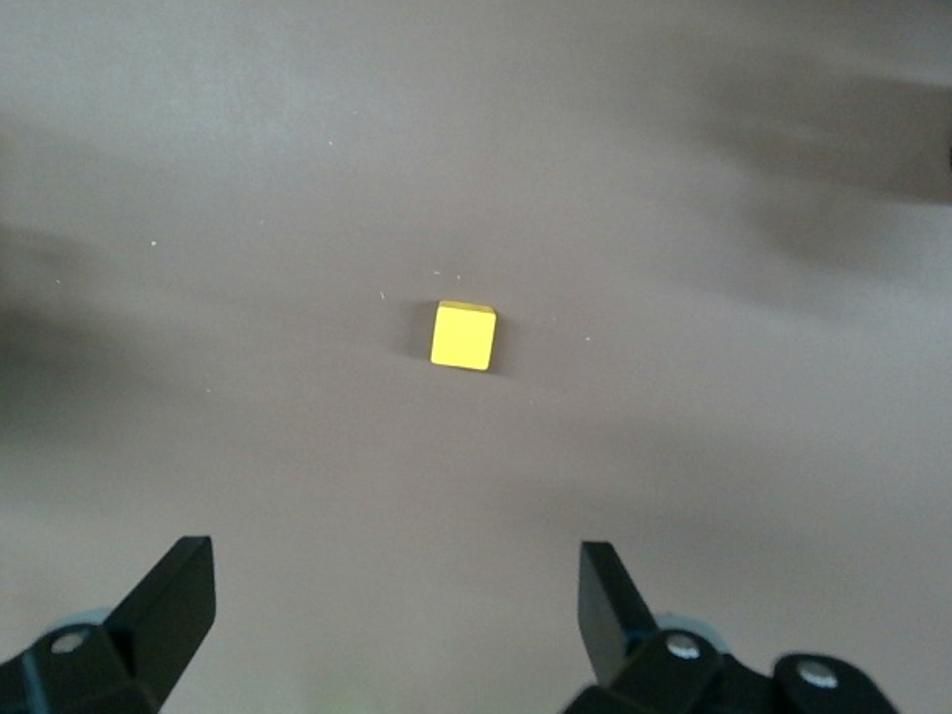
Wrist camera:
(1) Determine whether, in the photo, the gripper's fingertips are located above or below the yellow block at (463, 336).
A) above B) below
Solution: B
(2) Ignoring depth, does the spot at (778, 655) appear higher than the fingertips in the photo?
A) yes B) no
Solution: B
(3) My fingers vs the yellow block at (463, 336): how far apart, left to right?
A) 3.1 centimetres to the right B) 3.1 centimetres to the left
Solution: A
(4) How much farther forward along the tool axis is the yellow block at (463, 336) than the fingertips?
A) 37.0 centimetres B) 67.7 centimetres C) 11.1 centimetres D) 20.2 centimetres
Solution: A
